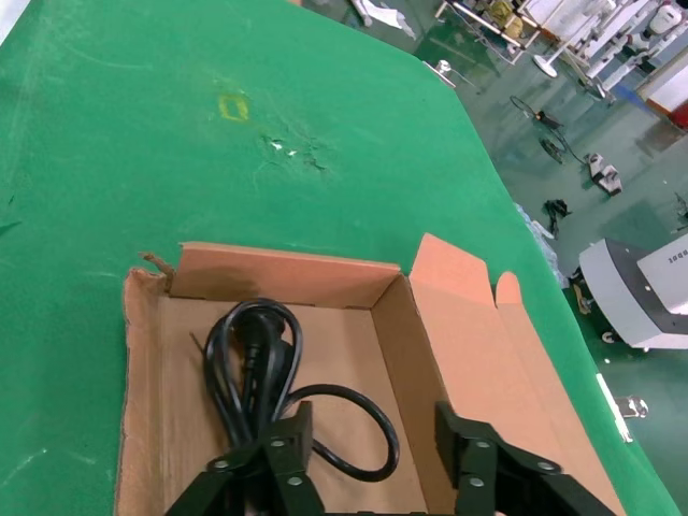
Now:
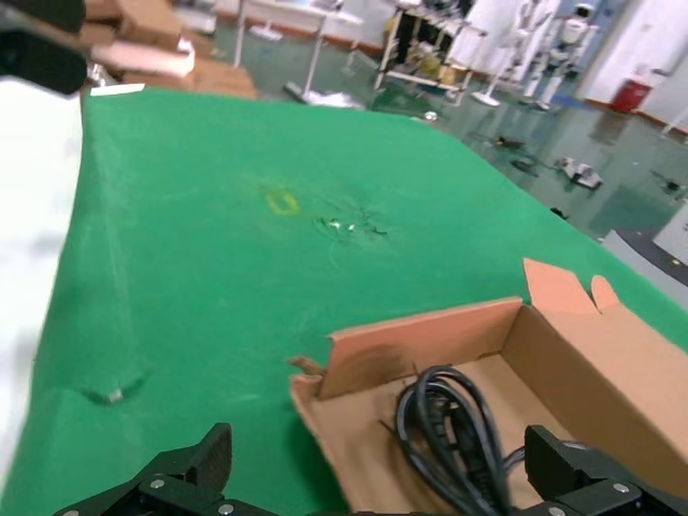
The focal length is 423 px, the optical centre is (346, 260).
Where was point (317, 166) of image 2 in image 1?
[290, 81]
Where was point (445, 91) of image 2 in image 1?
[507, 44]
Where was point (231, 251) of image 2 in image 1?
[154, 139]
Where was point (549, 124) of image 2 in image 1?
[600, 114]
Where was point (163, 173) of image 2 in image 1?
[120, 40]
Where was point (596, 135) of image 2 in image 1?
[641, 141]
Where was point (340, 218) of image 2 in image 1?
[284, 141]
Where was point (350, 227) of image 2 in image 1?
[291, 152]
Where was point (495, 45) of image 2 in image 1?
[578, 9]
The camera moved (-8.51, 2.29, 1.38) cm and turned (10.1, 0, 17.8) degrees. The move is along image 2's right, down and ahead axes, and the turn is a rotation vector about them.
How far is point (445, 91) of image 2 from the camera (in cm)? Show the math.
Match in image 1: (507, 44)
Lens distortion: small
Without the rotation = (507, 44) rotated by (-10.1, 0, -17.8) degrees = (437, 95)
Disparity in x = 437 − 445 = -8 px, too small to triangulate
Depth by eye ≈ 458.0 cm
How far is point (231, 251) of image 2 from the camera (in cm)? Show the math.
Match in image 1: (154, 139)
Lens distortion: small
Without the rotation = (154, 139) rotated by (-10.1, 0, -17.8) degrees = (142, 278)
Disparity in x = 142 − 231 = -89 px
Pixels from centre = 142 − 346 = -204 px
Depth = (focal length × move right − pixels from centre × move ahead) / disparity = (423 × (-8.51) − (-204) × 1.38) / (-89) = (-3599.73 − (-281.52)) / (-89) = -3318.21 / (-89) = 37.3 cm
